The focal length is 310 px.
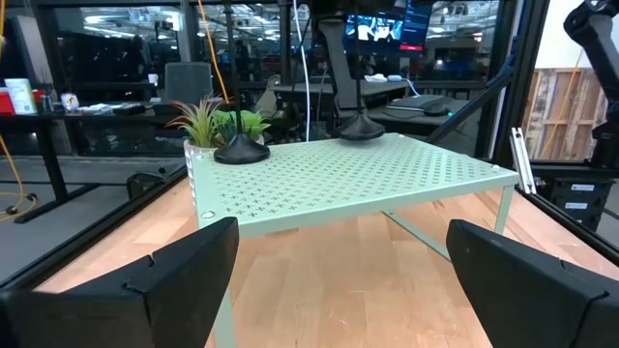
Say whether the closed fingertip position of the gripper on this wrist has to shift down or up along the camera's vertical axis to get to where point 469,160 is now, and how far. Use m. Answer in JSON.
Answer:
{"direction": "up", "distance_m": 0.039}

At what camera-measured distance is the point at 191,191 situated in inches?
25.05

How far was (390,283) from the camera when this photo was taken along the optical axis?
373 mm

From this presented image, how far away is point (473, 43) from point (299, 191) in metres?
3.757

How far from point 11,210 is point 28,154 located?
60.71 inches

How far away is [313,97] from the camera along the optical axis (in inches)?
48.66

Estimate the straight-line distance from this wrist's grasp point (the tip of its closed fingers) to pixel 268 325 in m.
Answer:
0.246

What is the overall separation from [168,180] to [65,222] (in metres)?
2.189

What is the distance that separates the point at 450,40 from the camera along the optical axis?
129.80 inches

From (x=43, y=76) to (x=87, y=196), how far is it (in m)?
1.916

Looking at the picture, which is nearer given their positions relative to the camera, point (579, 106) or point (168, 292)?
point (168, 292)

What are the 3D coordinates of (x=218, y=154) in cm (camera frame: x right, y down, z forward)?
(-11.1, -2.8, 37.1)

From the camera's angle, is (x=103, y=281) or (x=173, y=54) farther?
(x=173, y=54)

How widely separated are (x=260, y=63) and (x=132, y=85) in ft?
4.757

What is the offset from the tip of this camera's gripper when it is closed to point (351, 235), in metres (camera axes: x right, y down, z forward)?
(0.050, 0.069, 0.368)

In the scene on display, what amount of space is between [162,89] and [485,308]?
3.921 meters

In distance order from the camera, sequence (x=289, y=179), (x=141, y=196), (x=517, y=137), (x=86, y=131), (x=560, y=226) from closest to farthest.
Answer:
1. (x=289, y=179)
2. (x=560, y=226)
3. (x=141, y=196)
4. (x=517, y=137)
5. (x=86, y=131)

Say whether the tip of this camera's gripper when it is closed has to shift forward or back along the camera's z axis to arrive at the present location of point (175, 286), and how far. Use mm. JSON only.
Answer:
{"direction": "back", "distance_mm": 41}

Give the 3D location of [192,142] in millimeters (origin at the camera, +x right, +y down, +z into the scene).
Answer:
(-190, -56, 498)

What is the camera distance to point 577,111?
10.087 feet

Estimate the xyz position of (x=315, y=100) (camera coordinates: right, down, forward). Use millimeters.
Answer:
(14, -306, 1238)

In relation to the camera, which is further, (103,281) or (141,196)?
(141,196)

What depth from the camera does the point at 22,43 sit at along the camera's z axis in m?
3.432

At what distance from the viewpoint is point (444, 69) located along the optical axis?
3.393m

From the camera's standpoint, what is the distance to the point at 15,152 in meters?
3.522

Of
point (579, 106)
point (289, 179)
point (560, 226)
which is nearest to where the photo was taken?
point (289, 179)

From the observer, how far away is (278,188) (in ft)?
0.948
